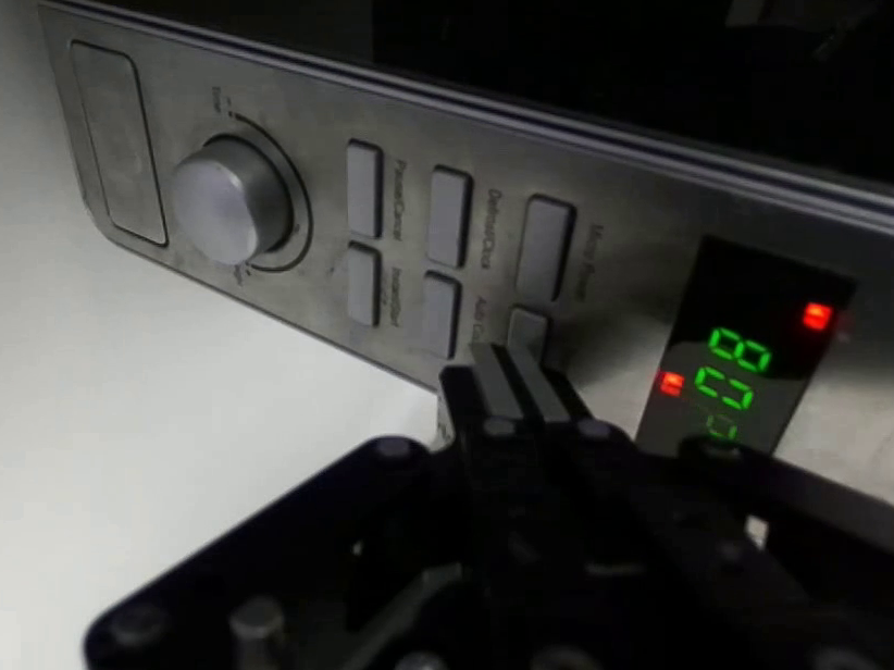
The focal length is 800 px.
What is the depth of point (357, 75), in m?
0.165
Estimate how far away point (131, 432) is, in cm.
34.2
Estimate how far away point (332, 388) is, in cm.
49.9
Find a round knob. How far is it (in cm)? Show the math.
Position in the image: (230, 198)
Edge pixels: (195, 153), (266, 252)
Apparent span = √((266 − 195)² + (252 − 153)²) = 122 px
Actual span ≈ 2.9 cm
Depth = focal length × actual span / apparent span = 800 × 2.9 / 122 = 19.0 cm
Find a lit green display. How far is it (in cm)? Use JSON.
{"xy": [733, 368], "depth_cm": 14.7}
